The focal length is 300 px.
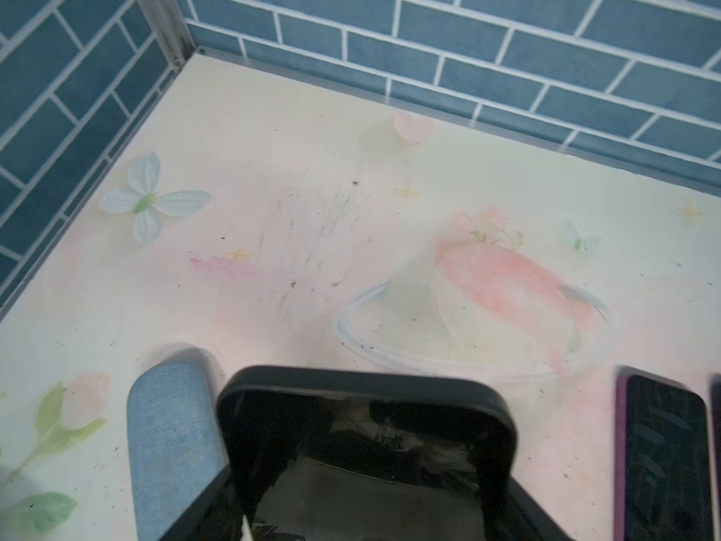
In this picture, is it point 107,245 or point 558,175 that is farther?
point 558,175

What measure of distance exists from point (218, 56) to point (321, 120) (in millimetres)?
206

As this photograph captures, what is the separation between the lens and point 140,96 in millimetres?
453

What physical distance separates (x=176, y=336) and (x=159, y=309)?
0.033 m

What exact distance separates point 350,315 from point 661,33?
1.268 ft

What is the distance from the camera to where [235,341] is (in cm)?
28.4

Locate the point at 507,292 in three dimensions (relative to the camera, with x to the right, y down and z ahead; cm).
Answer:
(15.2, 2.3, 31.3)

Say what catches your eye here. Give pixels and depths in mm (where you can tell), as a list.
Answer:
- blue fabric case (174, 445): 220 mm
- black phone (370, 449)

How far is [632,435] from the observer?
252 millimetres

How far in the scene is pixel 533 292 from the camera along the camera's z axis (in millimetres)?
314

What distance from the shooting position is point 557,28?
0.329 m

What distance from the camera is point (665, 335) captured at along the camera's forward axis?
0.299 metres

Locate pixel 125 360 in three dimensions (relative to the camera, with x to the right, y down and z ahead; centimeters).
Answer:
(-21.7, 7.8, 27.5)

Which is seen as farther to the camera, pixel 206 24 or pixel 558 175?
pixel 206 24

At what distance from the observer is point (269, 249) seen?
0.326m

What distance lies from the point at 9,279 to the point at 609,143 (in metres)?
0.735

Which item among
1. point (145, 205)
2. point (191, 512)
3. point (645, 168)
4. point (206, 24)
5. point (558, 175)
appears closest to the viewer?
point (191, 512)

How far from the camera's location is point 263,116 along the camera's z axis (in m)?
0.403
